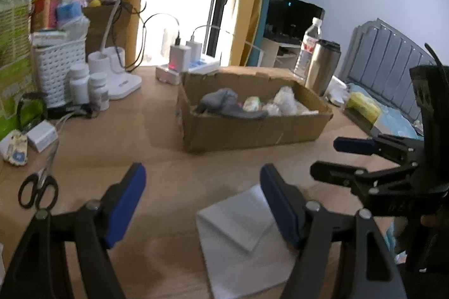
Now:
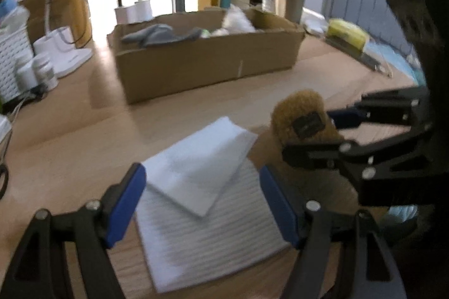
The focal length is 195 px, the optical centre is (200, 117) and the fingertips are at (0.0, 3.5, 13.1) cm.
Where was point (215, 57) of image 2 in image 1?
[266, 129]
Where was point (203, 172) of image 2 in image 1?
[250, 220]
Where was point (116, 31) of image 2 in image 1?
[182, 79]
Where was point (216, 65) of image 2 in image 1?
[264, 135]
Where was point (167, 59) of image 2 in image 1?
[233, 127]
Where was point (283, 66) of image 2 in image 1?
[309, 138]
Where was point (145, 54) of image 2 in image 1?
[219, 120]
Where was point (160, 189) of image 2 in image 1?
[220, 229]
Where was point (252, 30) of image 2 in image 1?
[296, 110]
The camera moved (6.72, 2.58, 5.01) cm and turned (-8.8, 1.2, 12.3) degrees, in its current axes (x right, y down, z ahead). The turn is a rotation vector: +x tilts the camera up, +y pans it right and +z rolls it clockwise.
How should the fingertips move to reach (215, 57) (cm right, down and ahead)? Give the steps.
Match in image 1: (266, 129)
Lens distortion: small
Without the rotation = (266, 129) rotated by (8.8, -1.2, -12.3) degrees = (260, 85)
Parallax in x = 260 - 215 = 45 px
Pixels from centre = 260 - 200 = 60 px
Depth = (focal length · move right - pixels from centre · move ahead) / parallax = (195 · 6.72 - 60 · 5.01) / 45 = (1310.4 - 300.6) / 45 = 1009.8 / 45 = 22.4 cm
Right of the camera ≈ 1.7 cm
Down from the camera ≈ -7.2 cm
Offset = (right, down, depth) - fingertips = (1.7, -7.2, 22.4) - (0.0, 3.5, 13.1) = (1.7, -10.7, 9.3) cm
Between the fingers? no
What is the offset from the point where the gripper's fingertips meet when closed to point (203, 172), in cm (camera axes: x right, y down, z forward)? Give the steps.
Match in image 1: (250, 220)
Lens distortion: too large to triangulate
Depth ≈ 14.8 cm
Right of the camera = (x - centre x) · depth / focal length = (203 - 200) · 14.8 / 195 = 0.2 cm
Down from the camera = (y - centre y) · depth / focal length = (172 - 117) · 14.8 / 195 = 4.2 cm
Offset = (right, down, depth) - fingertips = (0.2, 4.2, 14.8) - (0.0, 3.5, 13.1) = (0.2, 0.7, 1.7) cm
Between the fingers? maybe
